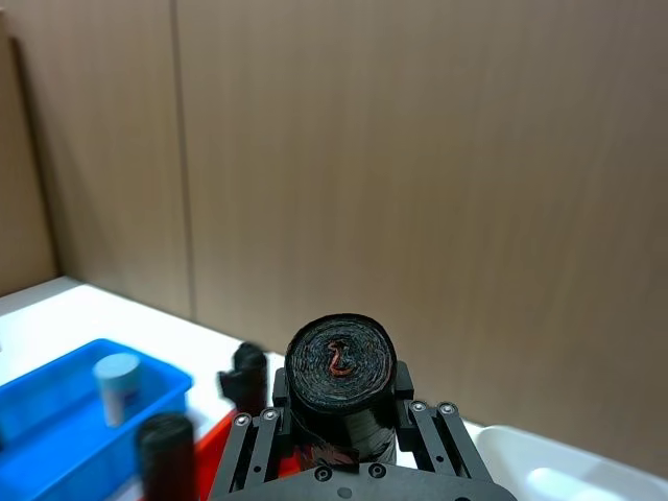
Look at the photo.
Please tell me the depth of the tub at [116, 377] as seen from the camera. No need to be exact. 0.47 m or so.
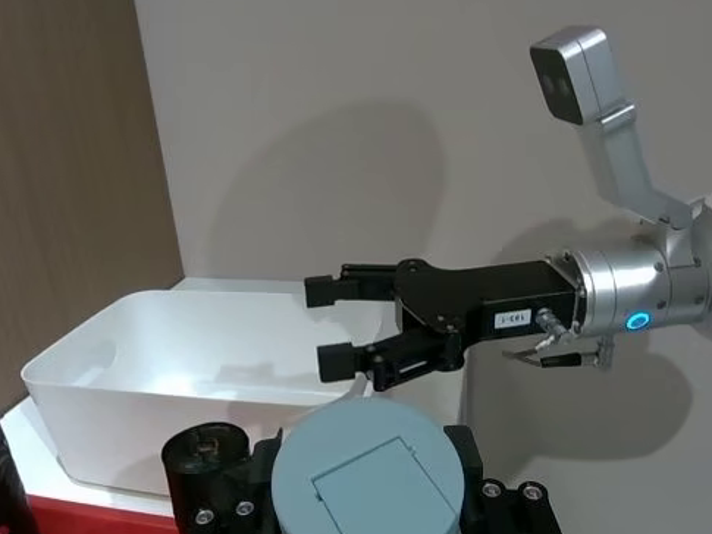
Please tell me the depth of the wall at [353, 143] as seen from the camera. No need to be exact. 0.84 m or so.
